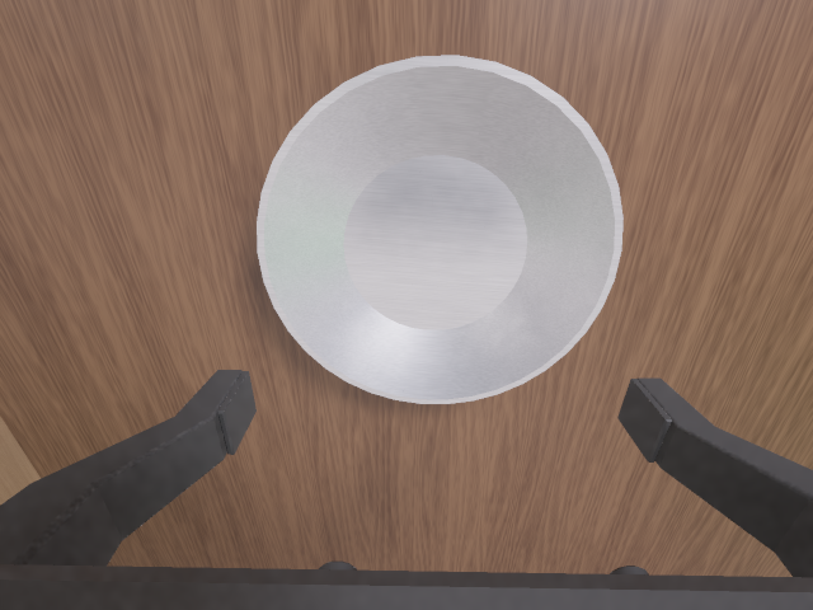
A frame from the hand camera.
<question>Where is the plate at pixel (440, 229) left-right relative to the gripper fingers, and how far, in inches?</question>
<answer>Right by 0.2 inches.</answer>
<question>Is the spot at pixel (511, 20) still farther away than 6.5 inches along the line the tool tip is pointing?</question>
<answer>No.</answer>
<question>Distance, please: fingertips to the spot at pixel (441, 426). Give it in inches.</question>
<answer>5.3 inches.</answer>
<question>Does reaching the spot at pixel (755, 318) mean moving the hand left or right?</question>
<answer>Right.</answer>
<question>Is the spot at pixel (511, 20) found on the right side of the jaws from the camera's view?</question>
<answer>Yes.</answer>
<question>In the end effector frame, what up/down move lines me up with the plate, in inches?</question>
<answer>Up by 0.9 inches.</answer>
